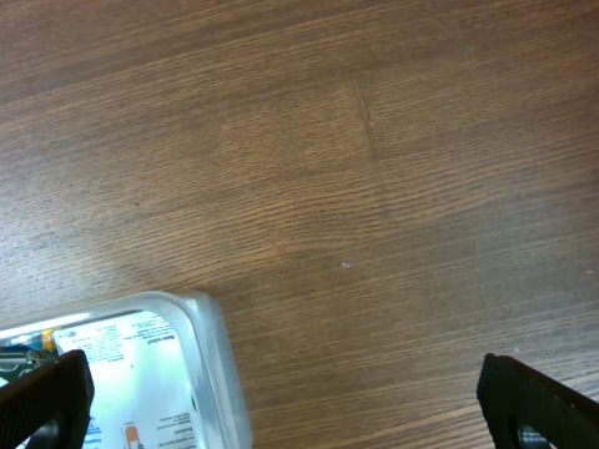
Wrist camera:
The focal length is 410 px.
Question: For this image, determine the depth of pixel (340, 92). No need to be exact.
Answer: Depth: 26 cm.

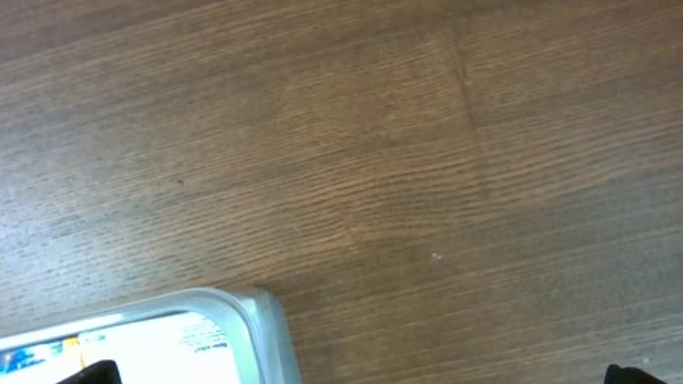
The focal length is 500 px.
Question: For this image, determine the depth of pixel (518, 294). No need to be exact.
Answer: Depth: 25 cm.

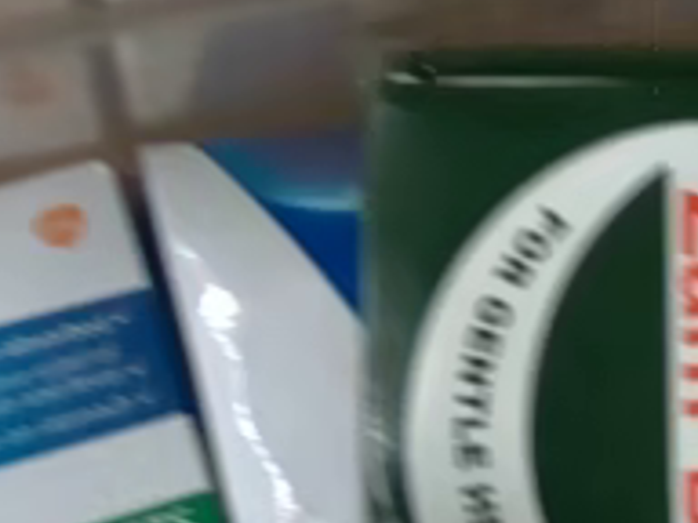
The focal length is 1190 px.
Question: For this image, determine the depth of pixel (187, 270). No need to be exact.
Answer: Depth: 13 cm.

